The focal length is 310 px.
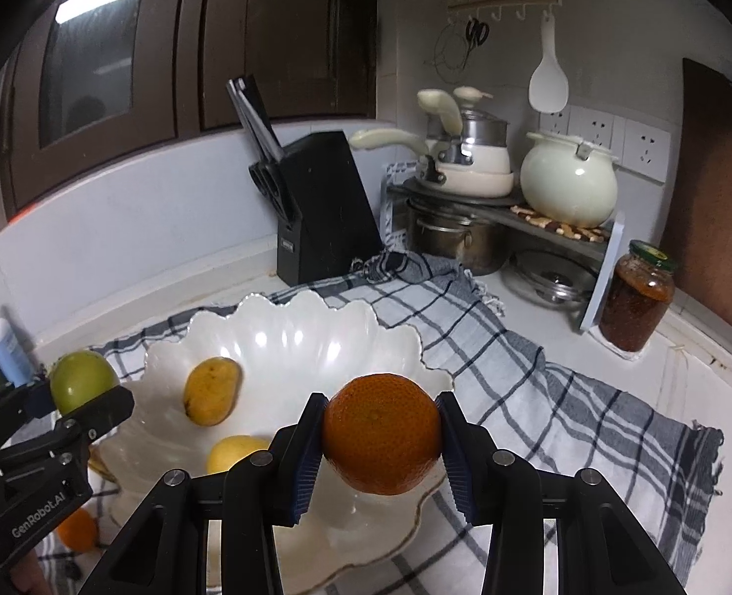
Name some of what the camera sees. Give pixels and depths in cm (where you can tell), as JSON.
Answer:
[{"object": "rack", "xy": [550, 224], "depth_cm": 35.7}, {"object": "small orange fruit", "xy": [77, 529]}, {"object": "grey-and-white checked cloth", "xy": [549, 404], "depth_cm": 24.9}, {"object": "pale bench", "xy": [683, 355]}, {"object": "oval yellow mango-like fruit", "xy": [213, 391], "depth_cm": 24.0}, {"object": "wide white scalloped-rim bowl", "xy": [402, 336], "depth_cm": 26.5}]

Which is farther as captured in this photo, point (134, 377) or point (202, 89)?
point (202, 89)

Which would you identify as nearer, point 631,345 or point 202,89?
point 631,345

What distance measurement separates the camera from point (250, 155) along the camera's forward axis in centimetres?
42.3

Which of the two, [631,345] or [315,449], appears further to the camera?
[631,345]

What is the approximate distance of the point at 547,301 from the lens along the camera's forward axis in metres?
0.434

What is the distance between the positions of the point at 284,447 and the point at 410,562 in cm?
16.2

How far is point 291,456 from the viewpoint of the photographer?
7.4 centimetres

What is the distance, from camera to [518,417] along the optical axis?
24.9cm

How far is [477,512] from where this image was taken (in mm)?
55

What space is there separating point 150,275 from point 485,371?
498 millimetres

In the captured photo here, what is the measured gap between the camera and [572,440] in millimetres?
215

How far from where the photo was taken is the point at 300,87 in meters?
0.469

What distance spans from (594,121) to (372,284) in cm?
48.9

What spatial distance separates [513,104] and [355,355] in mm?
556

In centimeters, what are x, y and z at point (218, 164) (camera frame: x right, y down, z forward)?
(-22.7, -20.8, 39.9)

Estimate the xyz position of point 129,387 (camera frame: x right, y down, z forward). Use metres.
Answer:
(-0.216, 0.076, 0.206)

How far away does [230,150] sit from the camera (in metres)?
0.401
